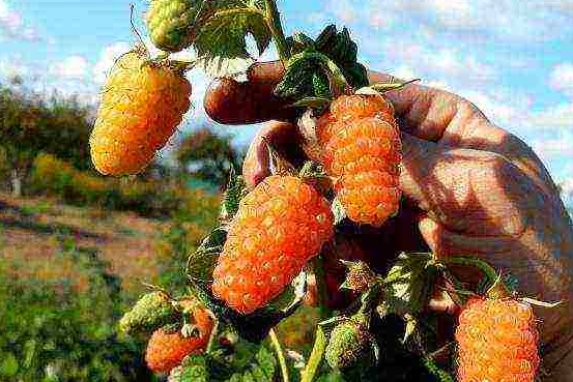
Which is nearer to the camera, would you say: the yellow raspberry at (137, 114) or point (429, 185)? Pretty sure it's the yellow raspberry at (137, 114).
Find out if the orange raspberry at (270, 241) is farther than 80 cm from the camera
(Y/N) N
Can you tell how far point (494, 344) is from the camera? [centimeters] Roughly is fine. Point (494, 344) sits about 36 cm away.
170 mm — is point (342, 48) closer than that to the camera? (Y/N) N
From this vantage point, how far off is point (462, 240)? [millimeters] The camera is 428 mm from point (462, 240).
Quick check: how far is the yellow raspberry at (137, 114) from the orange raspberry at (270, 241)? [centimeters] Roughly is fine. I get 7 cm.
